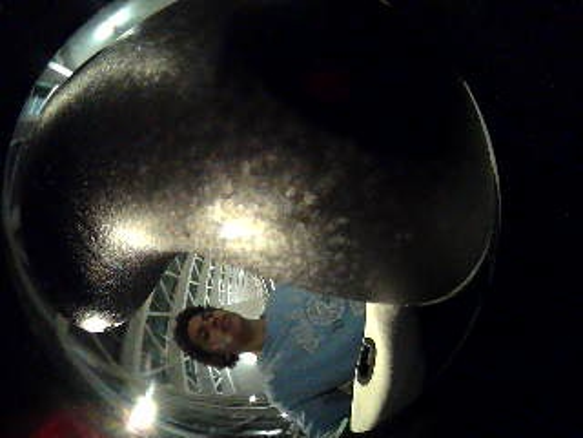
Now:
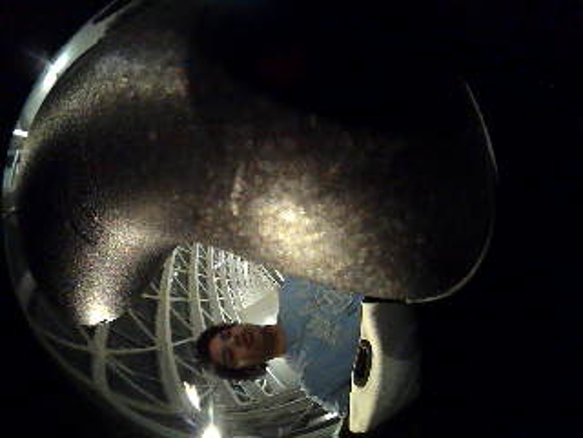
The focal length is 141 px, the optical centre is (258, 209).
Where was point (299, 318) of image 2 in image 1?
[283, 321]
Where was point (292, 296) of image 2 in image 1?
[284, 299]
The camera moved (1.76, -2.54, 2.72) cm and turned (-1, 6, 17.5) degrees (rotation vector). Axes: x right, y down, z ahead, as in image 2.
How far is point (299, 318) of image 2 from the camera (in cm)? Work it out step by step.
Match in image 1: (283, 321)
Lens distortion: too large to triangulate
Depth ≈ 35.4 cm
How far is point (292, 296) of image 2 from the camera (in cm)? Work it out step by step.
Match in image 1: (284, 299)
Lens distortion: too large to triangulate
Depth ≈ 42.8 cm
